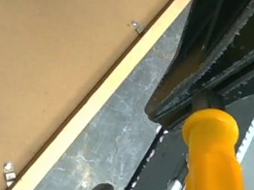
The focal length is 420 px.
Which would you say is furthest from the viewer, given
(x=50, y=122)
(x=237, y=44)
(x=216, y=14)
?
(x=50, y=122)

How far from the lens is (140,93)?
0.472 m

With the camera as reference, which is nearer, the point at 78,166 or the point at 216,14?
the point at 216,14

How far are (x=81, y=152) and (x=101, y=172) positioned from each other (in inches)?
1.19

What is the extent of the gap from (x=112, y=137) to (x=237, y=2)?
30.0cm

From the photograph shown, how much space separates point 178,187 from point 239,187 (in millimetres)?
384

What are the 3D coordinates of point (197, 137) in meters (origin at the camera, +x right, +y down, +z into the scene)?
(0.023, 0.014, 0.133)

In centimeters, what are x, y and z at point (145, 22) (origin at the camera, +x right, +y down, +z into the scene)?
(2.2, -7.9, 47.9)

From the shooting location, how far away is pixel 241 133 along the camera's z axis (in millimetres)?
551

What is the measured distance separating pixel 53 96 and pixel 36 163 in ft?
0.213

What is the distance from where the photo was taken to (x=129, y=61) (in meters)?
0.447

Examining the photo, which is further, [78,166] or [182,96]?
[78,166]

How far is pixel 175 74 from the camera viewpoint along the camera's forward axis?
179 mm

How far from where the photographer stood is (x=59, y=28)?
0.421 meters

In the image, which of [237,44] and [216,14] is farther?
[216,14]

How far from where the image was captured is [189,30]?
18.4cm

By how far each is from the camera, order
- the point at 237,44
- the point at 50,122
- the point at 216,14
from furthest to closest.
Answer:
the point at 50,122 → the point at 216,14 → the point at 237,44

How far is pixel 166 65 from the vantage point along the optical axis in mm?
497

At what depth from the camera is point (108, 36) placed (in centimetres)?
45.1

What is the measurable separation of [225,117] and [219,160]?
22mm

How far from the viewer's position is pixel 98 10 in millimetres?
448

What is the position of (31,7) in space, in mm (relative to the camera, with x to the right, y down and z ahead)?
(-84, -78, 408)

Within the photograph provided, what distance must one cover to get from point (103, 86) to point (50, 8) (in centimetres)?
8.8
